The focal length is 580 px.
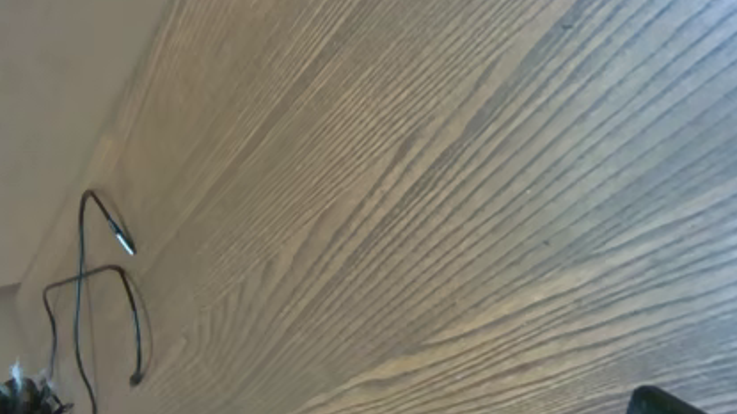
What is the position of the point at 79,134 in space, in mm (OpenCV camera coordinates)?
(-332, -84, 645)

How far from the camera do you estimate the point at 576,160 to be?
0.318 m

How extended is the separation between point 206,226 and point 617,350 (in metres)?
0.377

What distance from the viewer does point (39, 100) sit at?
1.848 feet

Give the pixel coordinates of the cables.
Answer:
(79, 301)

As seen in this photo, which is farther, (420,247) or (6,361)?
(6,361)

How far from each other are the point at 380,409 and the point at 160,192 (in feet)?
1.062

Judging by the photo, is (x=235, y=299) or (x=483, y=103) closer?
(x=483, y=103)

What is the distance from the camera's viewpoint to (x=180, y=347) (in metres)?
0.618

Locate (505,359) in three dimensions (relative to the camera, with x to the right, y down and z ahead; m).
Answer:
(0.085, 0.096, 0.366)

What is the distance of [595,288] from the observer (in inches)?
12.70

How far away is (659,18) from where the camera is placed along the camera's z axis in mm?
281

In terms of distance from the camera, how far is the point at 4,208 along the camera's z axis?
70.4 centimetres

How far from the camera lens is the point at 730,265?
0.916 ft

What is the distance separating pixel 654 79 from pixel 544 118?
0.059 meters

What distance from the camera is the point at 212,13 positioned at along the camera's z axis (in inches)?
19.57

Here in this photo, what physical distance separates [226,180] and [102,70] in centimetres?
18.8

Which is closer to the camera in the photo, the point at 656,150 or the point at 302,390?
the point at 656,150
